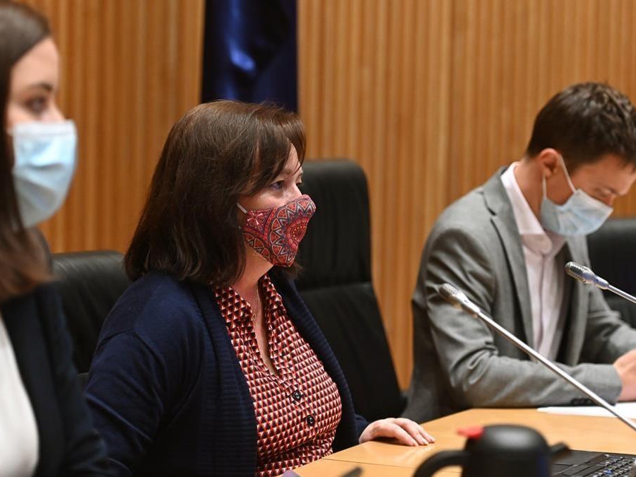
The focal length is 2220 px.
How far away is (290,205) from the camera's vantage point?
4.37 metres

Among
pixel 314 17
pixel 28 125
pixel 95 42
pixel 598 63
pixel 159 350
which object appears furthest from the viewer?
pixel 598 63

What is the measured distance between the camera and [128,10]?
6.73 m

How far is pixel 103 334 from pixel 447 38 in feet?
15.7

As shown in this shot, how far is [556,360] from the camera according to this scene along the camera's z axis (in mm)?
6229

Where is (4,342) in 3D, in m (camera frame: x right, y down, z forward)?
(-0.40, 0.13, 2.80)

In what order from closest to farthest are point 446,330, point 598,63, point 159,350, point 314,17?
1. point 159,350
2. point 446,330
3. point 314,17
4. point 598,63

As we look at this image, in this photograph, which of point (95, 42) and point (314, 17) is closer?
point (95, 42)

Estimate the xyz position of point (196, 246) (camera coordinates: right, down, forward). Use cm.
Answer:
(-23, 2, 420)

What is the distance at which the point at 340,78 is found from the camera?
7.96 metres

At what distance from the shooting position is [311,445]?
4348 mm

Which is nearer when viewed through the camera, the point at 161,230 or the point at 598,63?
the point at 161,230

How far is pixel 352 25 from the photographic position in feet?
26.3

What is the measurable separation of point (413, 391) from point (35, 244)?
10.4 ft

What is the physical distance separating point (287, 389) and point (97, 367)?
515 millimetres

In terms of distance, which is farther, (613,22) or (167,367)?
(613,22)

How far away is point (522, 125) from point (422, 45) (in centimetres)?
84

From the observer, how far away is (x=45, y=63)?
108 inches

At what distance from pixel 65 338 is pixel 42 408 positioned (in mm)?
281

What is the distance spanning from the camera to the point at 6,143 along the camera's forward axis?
2.68 metres

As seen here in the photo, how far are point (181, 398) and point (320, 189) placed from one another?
1.84 metres

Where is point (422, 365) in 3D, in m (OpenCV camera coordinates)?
(0.28, 0.34, 5.89)

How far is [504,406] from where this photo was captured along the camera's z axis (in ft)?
17.6
